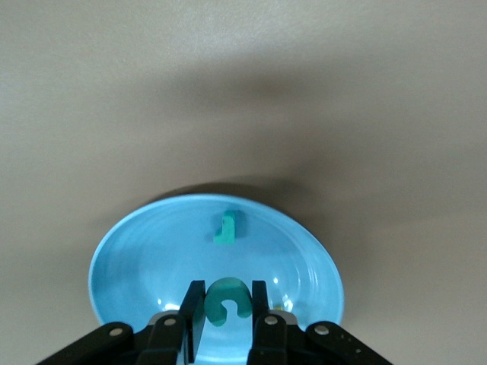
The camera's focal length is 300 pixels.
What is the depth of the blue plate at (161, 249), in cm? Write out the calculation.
Physical span ~ 17.2 cm
Opposite edges: (92, 264), (331, 259)
Span in pixels = sqrt((331 - 92)**2 + (264 - 259)**2) = 239 px
Distance = focal length * physical span / span in pixels = 300 * 17.2 / 239 = 21.6 cm
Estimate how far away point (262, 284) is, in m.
0.153
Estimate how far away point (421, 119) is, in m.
0.186
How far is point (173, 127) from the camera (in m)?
0.195
